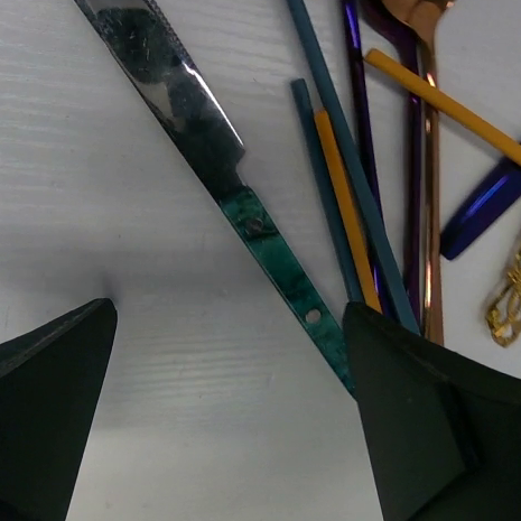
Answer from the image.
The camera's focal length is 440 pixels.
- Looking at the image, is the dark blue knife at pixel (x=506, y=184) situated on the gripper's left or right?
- right
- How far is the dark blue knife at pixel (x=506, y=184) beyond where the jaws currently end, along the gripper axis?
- roughly 4.3 centimetres
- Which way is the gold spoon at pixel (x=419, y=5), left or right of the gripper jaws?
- right
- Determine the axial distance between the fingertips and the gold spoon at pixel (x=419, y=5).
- roughly 5.2 centimetres
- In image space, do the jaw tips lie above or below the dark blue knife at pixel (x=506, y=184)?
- below
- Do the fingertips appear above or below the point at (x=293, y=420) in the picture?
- above
